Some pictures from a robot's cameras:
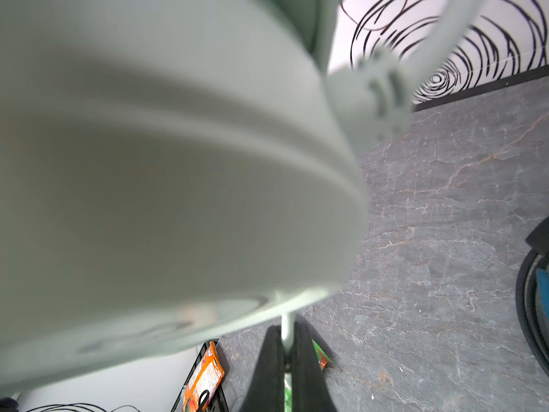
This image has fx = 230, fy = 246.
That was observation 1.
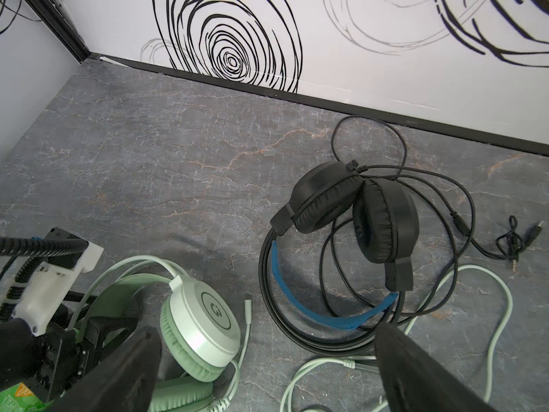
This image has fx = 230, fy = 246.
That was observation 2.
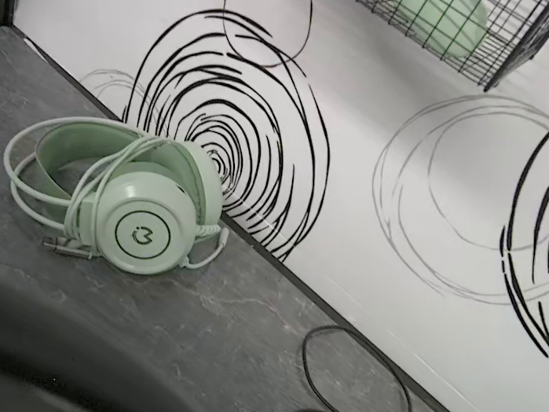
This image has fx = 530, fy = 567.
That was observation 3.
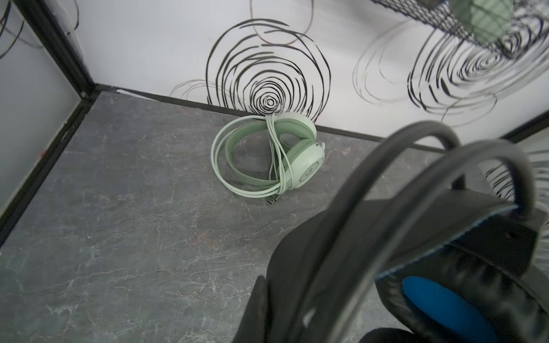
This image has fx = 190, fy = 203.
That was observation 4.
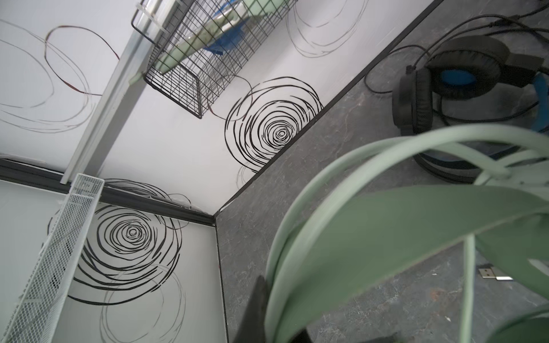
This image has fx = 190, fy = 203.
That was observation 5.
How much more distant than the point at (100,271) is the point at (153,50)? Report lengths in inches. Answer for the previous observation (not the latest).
5.2 inches

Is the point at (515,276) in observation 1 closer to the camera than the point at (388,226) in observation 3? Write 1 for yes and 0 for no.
1

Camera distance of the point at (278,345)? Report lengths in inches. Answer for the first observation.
3.1 inches

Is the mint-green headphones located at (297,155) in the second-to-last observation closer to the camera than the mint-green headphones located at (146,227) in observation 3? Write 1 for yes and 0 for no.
1

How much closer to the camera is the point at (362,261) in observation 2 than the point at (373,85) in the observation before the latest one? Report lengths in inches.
5.8 inches

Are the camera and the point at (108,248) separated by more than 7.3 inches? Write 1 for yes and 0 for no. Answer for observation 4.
1

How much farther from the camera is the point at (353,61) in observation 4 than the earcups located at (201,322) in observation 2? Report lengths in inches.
8.8 inches

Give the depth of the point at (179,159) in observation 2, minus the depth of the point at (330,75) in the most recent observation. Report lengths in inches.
-4.3 inches

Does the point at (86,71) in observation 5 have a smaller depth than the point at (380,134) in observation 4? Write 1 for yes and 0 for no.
1

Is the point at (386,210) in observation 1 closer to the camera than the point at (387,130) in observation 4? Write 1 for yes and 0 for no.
1

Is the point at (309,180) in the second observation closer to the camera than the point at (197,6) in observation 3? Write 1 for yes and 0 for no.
1

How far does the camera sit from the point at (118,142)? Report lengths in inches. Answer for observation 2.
17.6 inches

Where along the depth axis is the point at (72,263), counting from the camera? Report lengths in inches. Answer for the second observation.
9.0 inches

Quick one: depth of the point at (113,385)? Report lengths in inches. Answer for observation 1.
25.9 inches

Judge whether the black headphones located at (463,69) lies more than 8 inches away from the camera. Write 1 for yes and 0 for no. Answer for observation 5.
1

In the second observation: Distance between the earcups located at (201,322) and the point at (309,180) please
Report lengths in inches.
7.3 inches

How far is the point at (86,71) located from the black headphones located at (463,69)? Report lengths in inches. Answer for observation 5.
26.0 inches

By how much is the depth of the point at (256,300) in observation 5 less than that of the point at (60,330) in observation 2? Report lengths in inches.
5.6 inches

